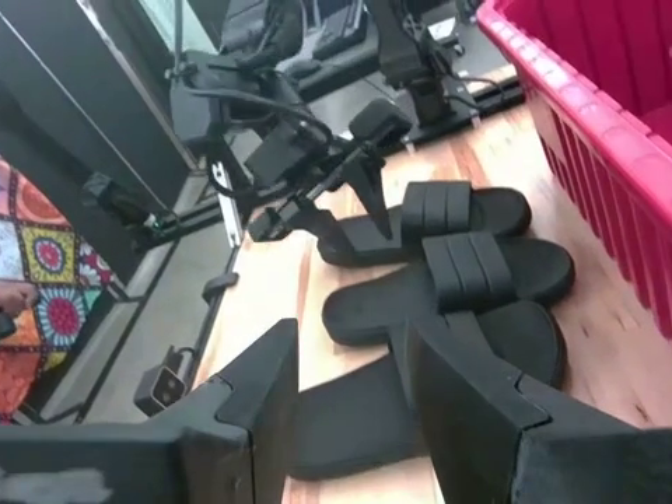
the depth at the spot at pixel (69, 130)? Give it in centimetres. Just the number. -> 264.8
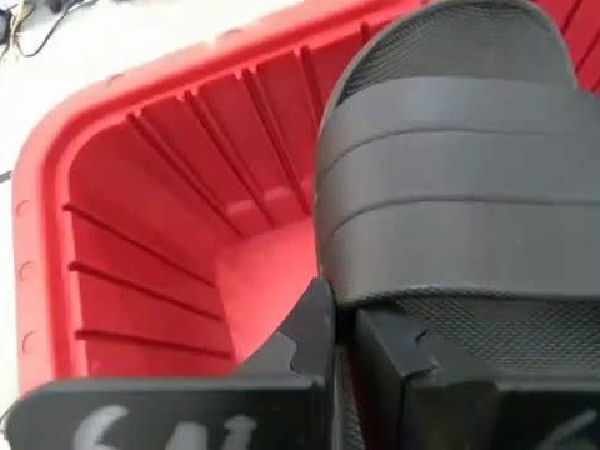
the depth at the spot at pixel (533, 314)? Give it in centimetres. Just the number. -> 11.9
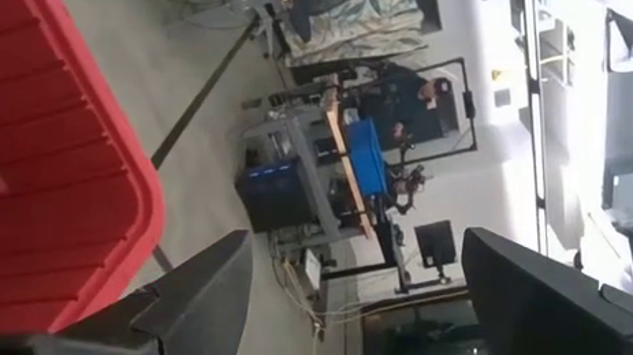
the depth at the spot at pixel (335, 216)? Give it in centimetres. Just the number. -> 355.2
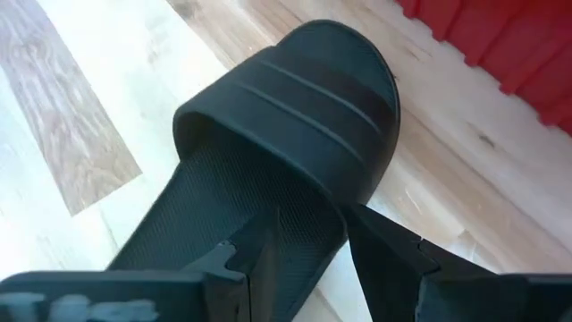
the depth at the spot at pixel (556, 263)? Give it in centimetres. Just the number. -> 15.3
